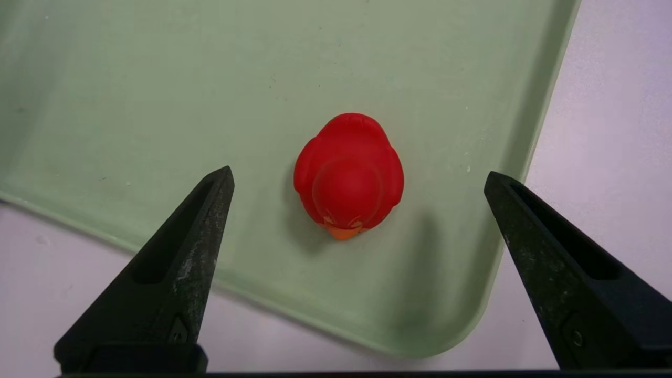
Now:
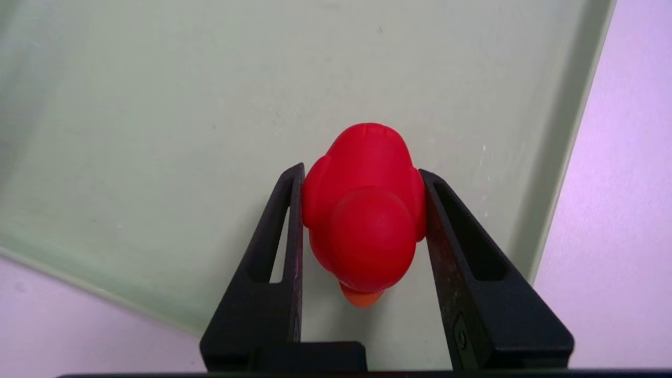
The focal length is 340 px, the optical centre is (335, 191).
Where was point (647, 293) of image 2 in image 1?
[619, 242]
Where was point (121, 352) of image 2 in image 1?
hidden
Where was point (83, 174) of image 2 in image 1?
[94, 136]
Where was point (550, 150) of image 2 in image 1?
[530, 109]
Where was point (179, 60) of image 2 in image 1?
[181, 30]
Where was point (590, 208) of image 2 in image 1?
[568, 163]
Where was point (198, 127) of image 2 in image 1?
[199, 91]
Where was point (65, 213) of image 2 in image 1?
[78, 172]
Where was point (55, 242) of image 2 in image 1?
[70, 198]
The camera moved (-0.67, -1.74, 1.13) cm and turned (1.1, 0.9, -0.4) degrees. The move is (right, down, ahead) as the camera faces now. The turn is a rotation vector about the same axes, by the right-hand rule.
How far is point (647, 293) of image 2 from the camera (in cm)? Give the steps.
In image 1: (619, 242)
Lens distortion: small
Without the rotation = (619, 242) rotated by (-1.1, -0.9, 0.4) degrees = (611, 250)
Disparity in y = 250 - 293 = -43 px
Pixels from centre = 250 - 191 = 59 px
Depth = (focal length * move down - pixels from centre * move ahead) / disparity = (340 * (-1.74) - 59 * 1.13) / (-43) = (-591.6 - 66.67) / (-43) = -658.27 / (-43) = 15.3 cm
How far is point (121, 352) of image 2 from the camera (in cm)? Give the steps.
In image 1: hidden, so can't triangulate
Estimated depth ~ 14.5 cm
